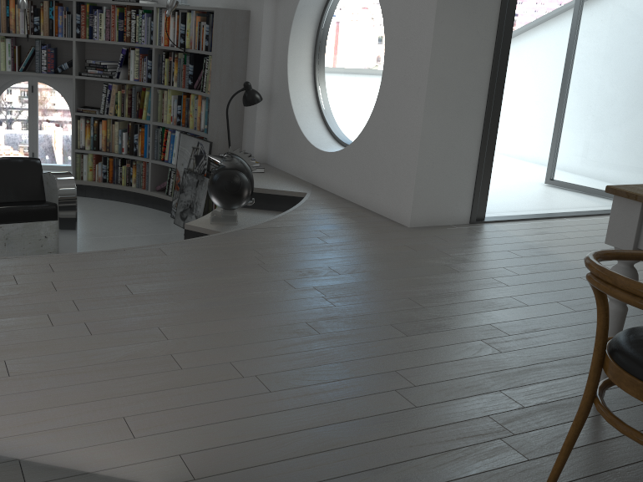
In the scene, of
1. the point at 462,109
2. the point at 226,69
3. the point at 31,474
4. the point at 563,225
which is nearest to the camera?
the point at 31,474

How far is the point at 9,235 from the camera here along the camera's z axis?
5.59 metres

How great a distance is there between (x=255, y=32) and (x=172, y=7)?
816mm

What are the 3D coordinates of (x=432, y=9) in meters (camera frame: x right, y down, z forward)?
(0.70, -1.46, 4.66)

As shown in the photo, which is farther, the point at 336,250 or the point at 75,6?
the point at 75,6

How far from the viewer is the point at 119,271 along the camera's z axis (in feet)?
12.0

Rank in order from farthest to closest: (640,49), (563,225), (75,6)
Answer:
(640,49) > (75,6) > (563,225)

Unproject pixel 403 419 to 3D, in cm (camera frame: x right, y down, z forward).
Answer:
(27, 60, 252)

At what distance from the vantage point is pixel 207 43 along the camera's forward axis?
6733mm

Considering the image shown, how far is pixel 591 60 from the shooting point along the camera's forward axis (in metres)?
25.9

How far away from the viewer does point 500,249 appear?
15.4 feet

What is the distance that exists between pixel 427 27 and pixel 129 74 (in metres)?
3.84

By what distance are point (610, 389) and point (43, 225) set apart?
14.4 feet

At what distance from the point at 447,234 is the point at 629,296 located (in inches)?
124

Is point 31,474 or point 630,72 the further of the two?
point 630,72

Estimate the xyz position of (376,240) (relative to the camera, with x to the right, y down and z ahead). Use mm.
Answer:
(339, -6, 4648)

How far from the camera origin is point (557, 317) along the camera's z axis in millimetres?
3619

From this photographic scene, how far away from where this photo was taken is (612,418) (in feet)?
6.56

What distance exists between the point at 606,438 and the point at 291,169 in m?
4.28

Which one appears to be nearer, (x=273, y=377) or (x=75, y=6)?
(x=273, y=377)

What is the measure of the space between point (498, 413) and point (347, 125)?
68.4 feet

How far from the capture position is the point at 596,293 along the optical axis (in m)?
2.03

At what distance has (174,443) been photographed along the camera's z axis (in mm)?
2241
